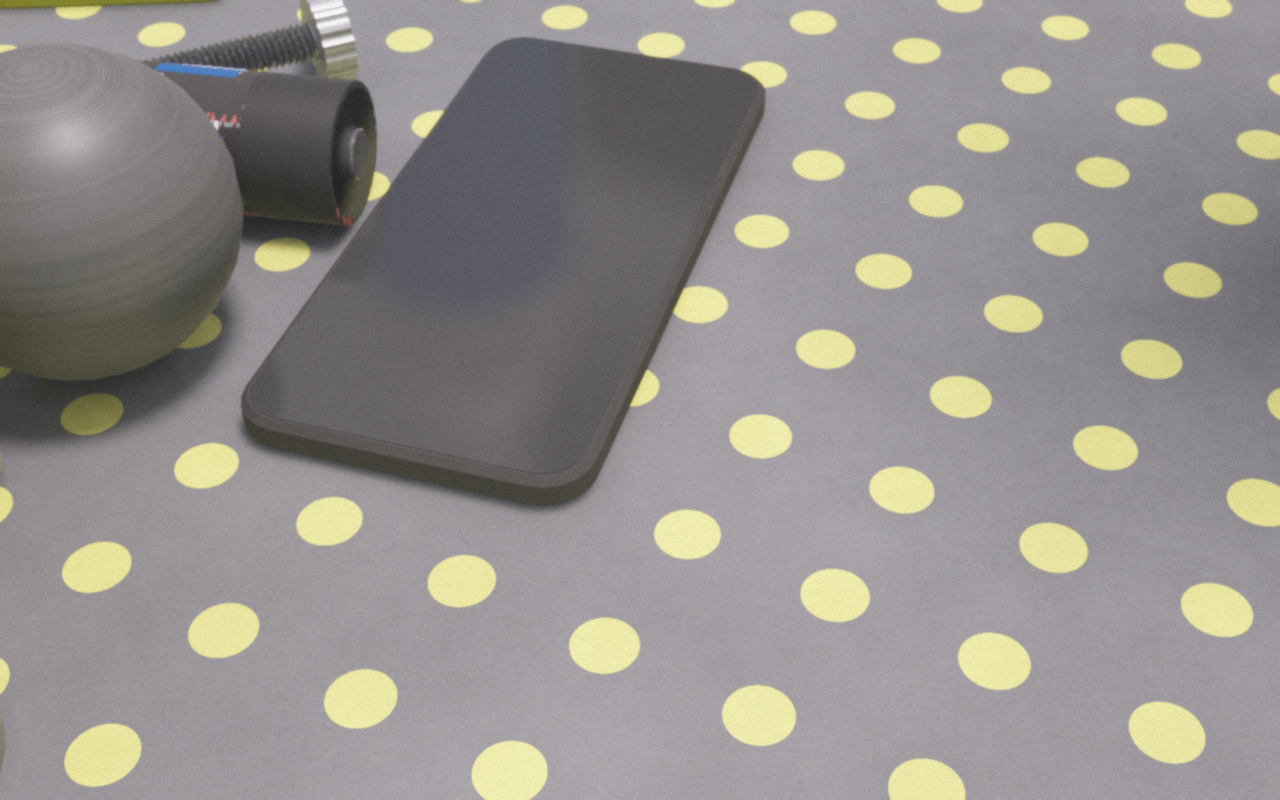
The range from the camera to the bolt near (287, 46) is 0.411 m.
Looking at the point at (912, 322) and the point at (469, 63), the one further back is the point at (469, 63).
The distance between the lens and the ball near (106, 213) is 0.298 m.
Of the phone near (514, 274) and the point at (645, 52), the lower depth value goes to the phone near (514, 274).
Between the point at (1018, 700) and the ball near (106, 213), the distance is 0.184 m.
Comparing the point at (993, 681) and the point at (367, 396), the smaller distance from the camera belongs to the point at (993, 681).
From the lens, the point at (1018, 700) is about 0.278 m away.
